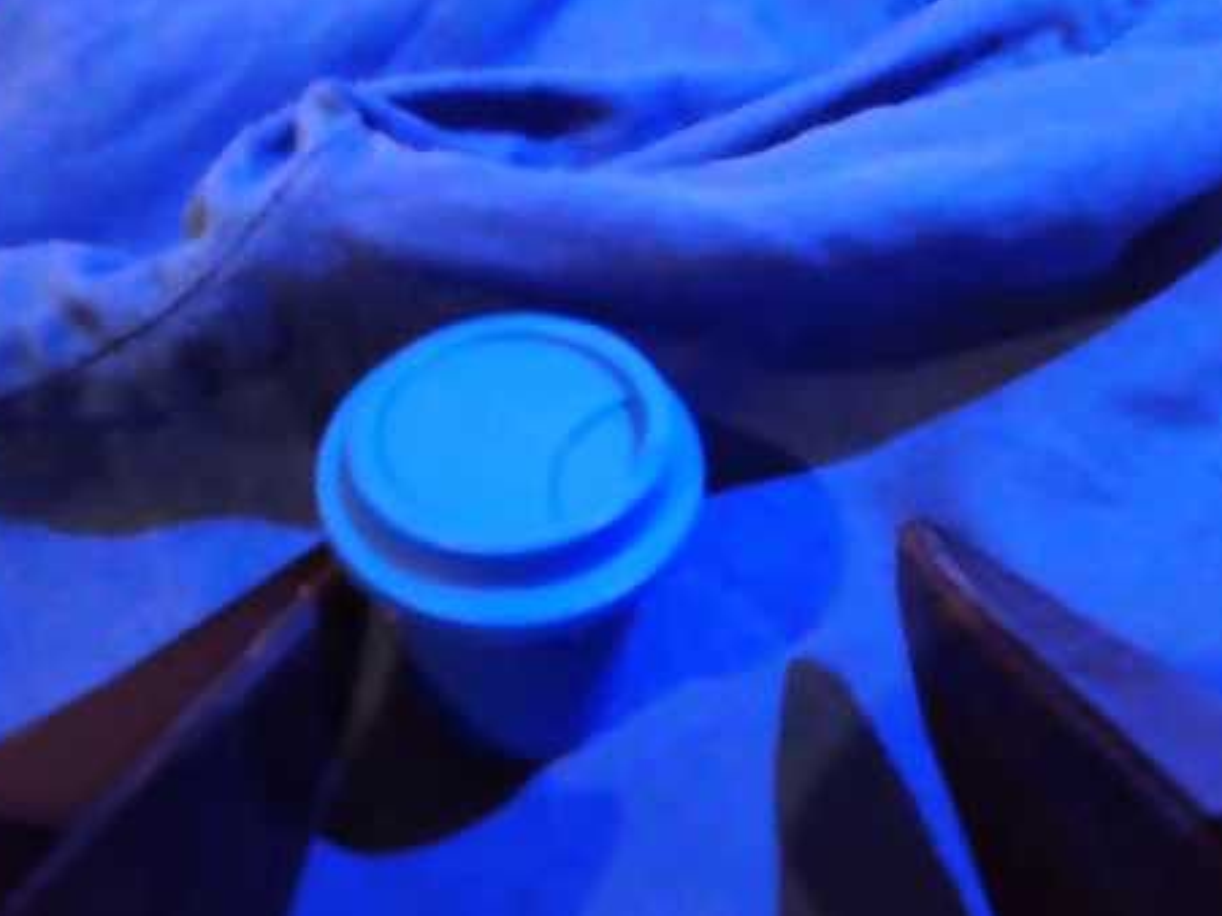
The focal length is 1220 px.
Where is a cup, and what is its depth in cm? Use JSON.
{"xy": [510, 472], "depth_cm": 11.0}
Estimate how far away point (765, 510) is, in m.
0.158
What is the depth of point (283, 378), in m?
0.135
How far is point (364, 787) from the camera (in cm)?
12.8
